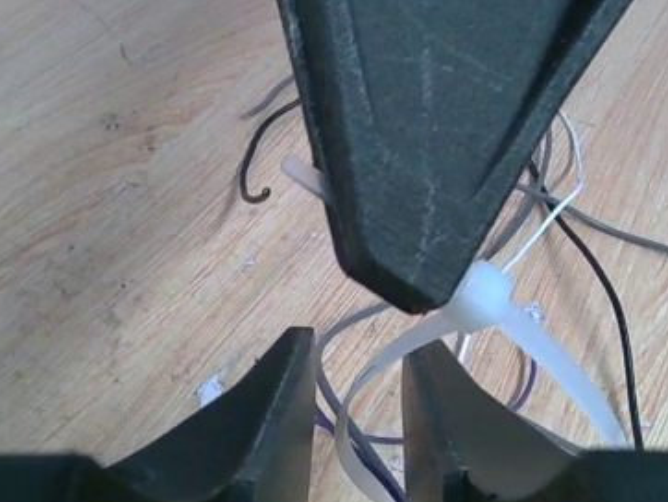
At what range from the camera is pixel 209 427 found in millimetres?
92

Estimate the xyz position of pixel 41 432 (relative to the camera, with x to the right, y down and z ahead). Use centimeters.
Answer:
(-8.9, 5.5, 22.0)

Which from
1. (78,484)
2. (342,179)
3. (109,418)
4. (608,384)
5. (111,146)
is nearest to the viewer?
(78,484)

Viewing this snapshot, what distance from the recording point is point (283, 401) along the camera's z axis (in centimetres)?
10.6

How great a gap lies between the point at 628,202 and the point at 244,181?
16.1cm

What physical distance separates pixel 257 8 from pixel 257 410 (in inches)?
11.61

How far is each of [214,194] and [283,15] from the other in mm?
197

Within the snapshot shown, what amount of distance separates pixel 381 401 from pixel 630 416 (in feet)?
0.283

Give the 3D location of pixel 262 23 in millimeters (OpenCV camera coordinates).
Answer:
(-34, -109, 350)

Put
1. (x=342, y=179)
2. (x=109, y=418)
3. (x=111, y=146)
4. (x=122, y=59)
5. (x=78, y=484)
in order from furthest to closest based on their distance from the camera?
1. (x=122, y=59)
2. (x=111, y=146)
3. (x=109, y=418)
4. (x=342, y=179)
5. (x=78, y=484)

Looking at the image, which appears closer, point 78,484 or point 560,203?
point 78,484

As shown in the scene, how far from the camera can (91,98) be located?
0.307m

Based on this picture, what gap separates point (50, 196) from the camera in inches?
10.80

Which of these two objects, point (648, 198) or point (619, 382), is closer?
point (619, 382)

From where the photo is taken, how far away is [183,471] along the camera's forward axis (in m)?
0.075

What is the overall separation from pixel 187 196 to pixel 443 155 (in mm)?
209

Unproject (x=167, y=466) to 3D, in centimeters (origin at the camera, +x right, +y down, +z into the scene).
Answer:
(-1.8, 2.3, 7.7)

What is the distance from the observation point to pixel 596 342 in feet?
0.851

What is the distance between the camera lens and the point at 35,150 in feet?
0.943

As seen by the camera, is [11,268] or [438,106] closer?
[438,106]

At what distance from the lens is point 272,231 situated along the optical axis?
275 millimetres

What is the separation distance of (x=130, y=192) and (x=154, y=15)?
11.0 cm

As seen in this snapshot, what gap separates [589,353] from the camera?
0.256m
